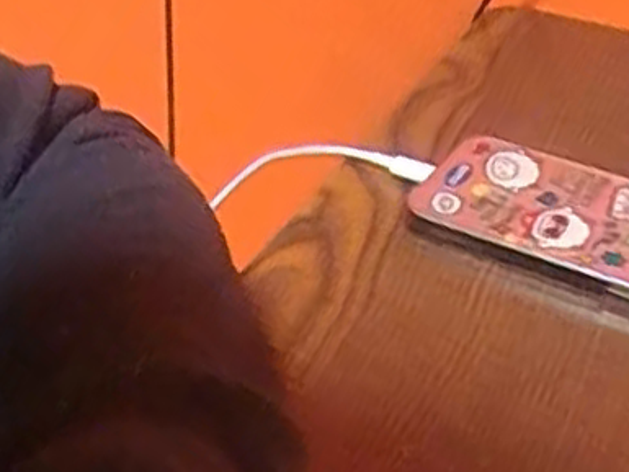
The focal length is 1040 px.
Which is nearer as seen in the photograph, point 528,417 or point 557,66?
point 528,417

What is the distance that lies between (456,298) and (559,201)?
0.060m

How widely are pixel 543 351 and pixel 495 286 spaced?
0.108ft

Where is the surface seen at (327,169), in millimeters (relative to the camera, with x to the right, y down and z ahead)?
(5, -26, 406)

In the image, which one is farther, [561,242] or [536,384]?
[561,242]

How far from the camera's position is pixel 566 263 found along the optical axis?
35.0 cm

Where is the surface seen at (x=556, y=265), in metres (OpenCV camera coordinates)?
(0.083, 0.010, 0.352)

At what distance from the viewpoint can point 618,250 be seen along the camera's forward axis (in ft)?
1.149

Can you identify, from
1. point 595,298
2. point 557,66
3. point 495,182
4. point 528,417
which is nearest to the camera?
point 528,417

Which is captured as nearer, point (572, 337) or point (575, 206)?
point (572, 337)

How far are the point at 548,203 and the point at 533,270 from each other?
0.111 feet

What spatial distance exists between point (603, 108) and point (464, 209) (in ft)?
0.904

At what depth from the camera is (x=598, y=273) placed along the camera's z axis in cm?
34.6

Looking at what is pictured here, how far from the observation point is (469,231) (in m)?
0.365

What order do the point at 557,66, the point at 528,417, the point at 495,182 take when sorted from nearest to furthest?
the point at 528,417, the point at 495,182, the point at 557,66

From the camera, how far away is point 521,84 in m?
0.652

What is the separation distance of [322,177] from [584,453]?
156mm

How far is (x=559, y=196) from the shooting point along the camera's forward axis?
37.7cm

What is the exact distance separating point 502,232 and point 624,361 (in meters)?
0.063

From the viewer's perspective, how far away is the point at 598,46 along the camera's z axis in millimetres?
562

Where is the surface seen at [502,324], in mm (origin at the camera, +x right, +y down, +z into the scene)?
(62, 29, 339)

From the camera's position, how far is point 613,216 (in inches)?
14.37

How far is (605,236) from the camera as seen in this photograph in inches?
14.01
